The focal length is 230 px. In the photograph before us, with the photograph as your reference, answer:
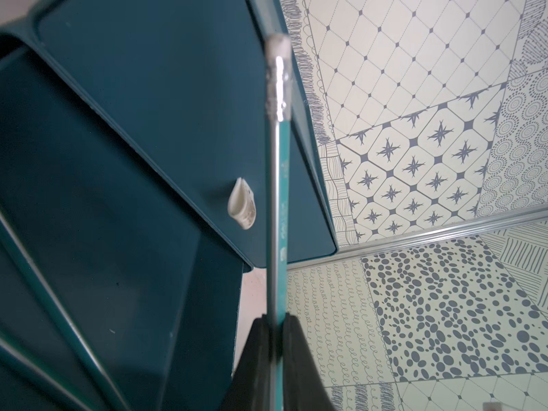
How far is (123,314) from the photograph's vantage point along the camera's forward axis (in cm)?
16.1

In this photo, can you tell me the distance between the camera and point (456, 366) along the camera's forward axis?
1.699 feet

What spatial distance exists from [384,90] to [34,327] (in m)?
0.565

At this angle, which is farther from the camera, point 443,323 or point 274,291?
point 443,323

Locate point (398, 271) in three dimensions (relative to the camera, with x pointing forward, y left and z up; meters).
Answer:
(0.709, -0.381, -0.187)

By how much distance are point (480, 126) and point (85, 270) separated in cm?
71.6

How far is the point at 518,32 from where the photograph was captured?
39.9cm

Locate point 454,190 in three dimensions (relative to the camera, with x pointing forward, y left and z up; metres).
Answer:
(0.629, -0.496, 0.039)

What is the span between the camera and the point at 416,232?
0.734 m

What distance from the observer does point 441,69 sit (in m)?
0.439

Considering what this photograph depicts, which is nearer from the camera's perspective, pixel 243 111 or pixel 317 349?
pixel 243 111

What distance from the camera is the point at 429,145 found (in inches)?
21.41

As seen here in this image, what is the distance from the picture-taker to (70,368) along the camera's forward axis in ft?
0.422

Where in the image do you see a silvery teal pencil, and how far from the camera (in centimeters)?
[277, 199], 7.3 centimeters

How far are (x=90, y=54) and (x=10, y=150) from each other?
0.287 ft

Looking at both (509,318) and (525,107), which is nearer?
(525,107)

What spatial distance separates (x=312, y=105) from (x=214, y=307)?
1.398 ft

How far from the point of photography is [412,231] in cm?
73.8
